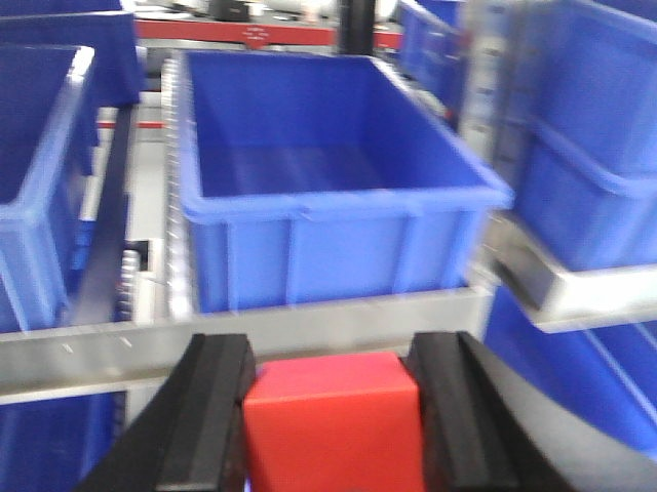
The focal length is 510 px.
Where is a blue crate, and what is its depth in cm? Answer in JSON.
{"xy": [295, 174], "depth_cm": 91.7}
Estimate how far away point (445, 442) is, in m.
0.08
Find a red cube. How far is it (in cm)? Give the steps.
Position in the image: (334, 425)
Opposite edges: (245, 428), (419, 421)
Span in pixels = sqrt((419 - 245)^2 + (428 - 421)^2) = 174 px
True span: about 3.4 cm
Depth = focal length * true span / span in pixels = 510 * 3.4 / 174 = 10.0 cm
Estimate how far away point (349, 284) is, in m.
0.61
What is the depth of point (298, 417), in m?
0.10
